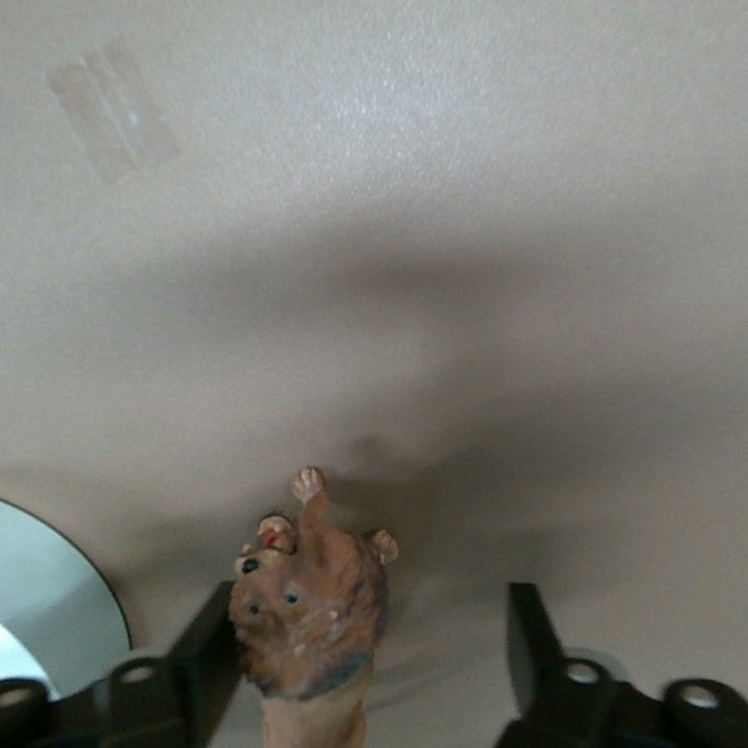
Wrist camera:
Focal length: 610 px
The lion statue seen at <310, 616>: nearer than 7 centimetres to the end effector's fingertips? yes
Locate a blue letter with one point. no blue letter in this image
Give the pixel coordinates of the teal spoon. not in the image
